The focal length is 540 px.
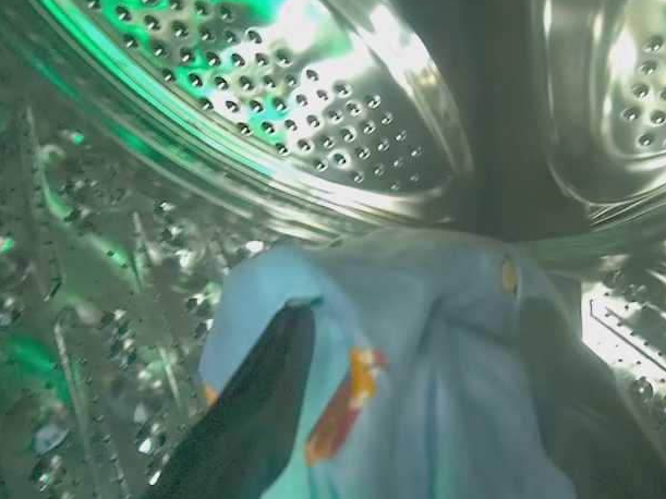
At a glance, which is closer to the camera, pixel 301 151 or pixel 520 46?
pixel 520 46

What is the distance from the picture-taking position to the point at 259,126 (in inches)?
13.33

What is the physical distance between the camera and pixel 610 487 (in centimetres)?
6.6

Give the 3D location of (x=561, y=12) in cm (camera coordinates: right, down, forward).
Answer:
(11.1, -11.7, 24.0)

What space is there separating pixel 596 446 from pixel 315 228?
0.29 meters

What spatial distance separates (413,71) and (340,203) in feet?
0.35

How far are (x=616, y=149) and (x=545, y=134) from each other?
42mm

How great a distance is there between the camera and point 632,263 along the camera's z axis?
0.30 metres

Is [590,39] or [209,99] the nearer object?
[590,39]

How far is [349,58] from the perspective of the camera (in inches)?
11.43

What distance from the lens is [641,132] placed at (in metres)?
0.27

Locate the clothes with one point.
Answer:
(433, 405)

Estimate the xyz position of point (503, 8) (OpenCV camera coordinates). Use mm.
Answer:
(83, -119, 245)

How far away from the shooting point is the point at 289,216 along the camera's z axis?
0.36 m

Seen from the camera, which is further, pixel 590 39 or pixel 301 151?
pixel 301 151

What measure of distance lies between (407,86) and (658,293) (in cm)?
18.6

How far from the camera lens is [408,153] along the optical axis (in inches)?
12.73

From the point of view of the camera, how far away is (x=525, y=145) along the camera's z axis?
294 millimetres
